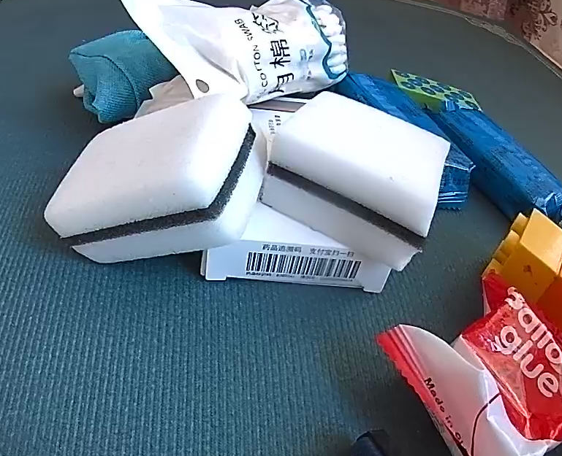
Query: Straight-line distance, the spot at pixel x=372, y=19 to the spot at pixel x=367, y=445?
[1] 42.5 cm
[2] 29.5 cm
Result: 1
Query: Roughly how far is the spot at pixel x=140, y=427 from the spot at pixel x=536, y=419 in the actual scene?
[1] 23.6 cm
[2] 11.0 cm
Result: 2
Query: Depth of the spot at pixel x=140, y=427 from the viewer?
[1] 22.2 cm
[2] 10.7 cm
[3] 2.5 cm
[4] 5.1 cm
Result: 2
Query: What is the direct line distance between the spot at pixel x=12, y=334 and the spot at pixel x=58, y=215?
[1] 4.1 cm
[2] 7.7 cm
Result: 1
